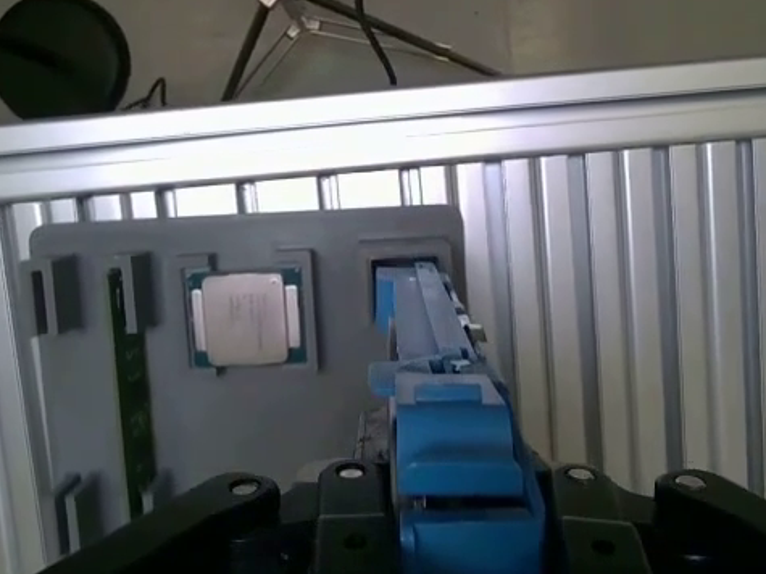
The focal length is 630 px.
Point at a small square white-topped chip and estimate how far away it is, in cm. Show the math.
Pixel: (245, 307)
Edge pixels: (242, 275), (248, 365)
Apparent span = sqrt((248 - 242)^2 + (365 - 275)^2) = 90 px
Physical span ≈ 4.2 cm
Depth = focal length * physical span / apparent span = 630 * 4.2 / 90 = 29.4 cm
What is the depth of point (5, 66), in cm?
109.0
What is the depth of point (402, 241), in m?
0.29
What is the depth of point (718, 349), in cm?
30.8
